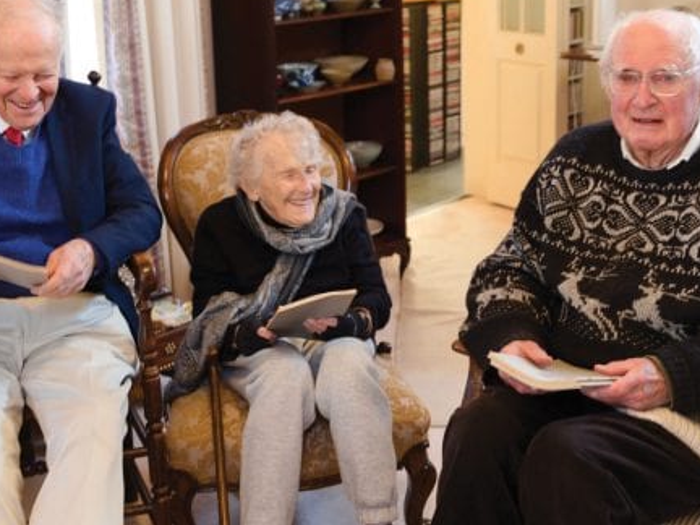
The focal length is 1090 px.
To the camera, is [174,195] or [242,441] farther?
[174,195]

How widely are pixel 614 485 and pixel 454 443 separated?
0.29m

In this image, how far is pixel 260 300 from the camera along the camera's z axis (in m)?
2.30

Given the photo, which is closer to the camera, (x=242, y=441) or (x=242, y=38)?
(x=242, y=441)

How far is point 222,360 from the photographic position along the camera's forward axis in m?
2.31

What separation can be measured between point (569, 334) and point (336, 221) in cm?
56

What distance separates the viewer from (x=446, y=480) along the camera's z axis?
1.93 meters

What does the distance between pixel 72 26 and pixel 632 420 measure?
2.27m

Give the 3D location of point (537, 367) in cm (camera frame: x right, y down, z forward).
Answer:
(32, 18, 192)

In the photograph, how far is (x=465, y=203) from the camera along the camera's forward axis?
5268 mm

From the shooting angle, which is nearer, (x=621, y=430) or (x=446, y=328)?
(x=621, y=430)

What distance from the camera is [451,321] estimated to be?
388cm

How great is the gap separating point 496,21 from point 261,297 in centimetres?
308

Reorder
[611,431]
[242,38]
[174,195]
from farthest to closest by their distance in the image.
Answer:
[242,38], [174,195], [611,431]

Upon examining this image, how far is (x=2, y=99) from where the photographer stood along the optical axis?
224cm

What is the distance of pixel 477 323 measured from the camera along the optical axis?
2.09 m

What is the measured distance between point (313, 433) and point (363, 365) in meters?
0.18

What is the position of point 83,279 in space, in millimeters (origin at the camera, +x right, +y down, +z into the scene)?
(-547, 34, 2228)

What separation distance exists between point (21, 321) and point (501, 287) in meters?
1.00

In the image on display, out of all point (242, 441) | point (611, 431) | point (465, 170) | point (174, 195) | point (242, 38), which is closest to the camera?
point (611, 431)

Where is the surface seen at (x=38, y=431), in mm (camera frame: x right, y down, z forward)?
(-726, 391, 2558)

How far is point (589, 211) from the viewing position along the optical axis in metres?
2.04

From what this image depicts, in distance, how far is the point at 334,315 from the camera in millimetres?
2305
